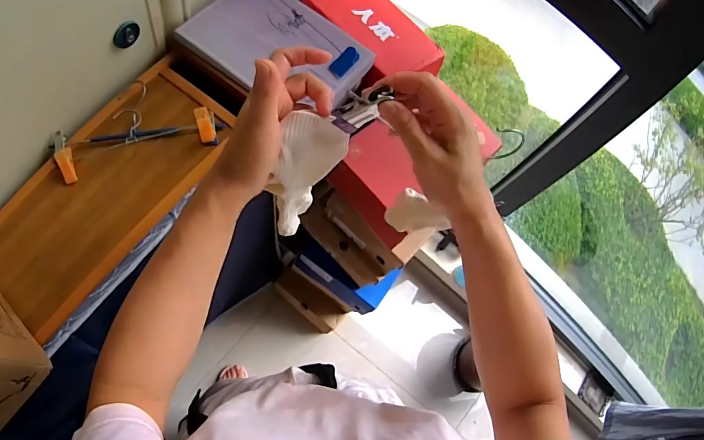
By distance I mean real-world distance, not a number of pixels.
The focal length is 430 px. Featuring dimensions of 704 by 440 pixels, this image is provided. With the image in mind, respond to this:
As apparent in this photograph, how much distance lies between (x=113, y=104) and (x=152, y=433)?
0.538 m

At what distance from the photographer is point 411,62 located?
77.8 centimetres

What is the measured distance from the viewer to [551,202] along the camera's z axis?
4515 millimetres

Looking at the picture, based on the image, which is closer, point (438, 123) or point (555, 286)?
point (438, 123)

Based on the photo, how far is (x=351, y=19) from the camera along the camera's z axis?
788 millimetres

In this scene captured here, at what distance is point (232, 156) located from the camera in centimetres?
29.7

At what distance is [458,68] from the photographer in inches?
144.72

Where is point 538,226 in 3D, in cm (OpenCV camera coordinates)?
(212.2, 6.5, 446.2)

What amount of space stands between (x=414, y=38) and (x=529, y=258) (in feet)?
2.953

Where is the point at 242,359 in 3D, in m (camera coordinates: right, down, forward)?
(-0.329, 0.436, 1.238)

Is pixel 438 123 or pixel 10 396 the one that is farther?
pixel 10 396

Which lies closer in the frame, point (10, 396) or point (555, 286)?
point (10, 396)

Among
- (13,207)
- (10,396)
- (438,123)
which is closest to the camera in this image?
(438,123)

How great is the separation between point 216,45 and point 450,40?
3723 mm

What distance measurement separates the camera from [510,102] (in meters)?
3.891

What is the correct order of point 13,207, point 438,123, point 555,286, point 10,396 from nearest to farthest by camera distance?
point 438,123 < point 10,396 < point 13,207 < point 555,286

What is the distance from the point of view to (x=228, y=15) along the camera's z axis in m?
0.648

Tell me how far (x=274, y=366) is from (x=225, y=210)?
3.540 feet

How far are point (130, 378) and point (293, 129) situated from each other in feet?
0.782

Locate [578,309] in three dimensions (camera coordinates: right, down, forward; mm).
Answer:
(835, 312, 1357)

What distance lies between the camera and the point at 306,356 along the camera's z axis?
128.5 centimetres

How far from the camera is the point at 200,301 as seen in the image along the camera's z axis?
32.6 centimetres

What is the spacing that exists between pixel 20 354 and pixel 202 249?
12.07 inches
